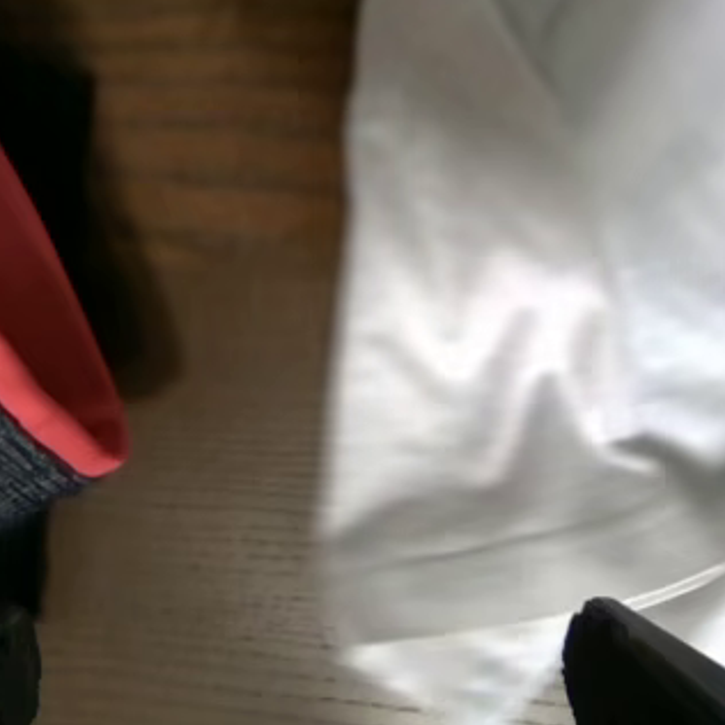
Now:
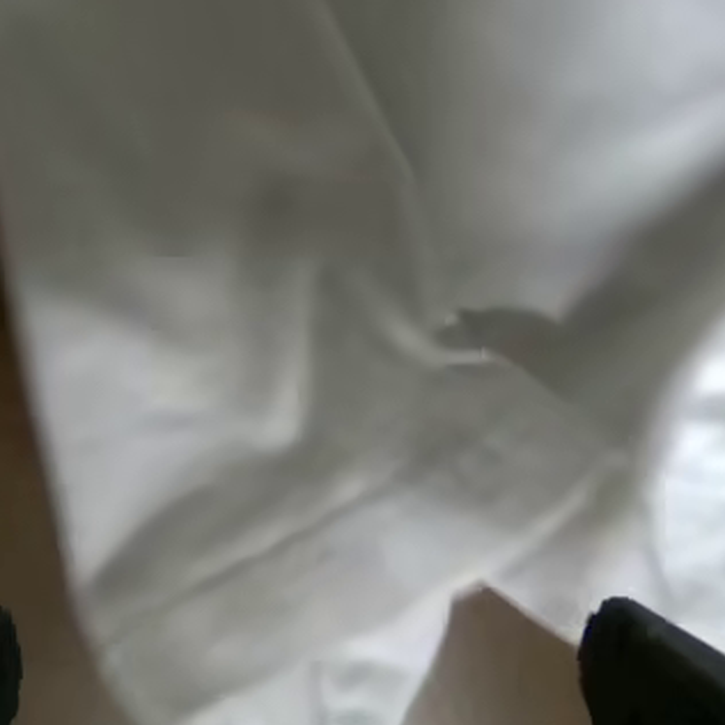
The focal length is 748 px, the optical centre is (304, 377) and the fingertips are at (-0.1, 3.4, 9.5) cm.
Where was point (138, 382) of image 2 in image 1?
[399, 415]
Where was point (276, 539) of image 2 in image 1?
[464, 546]
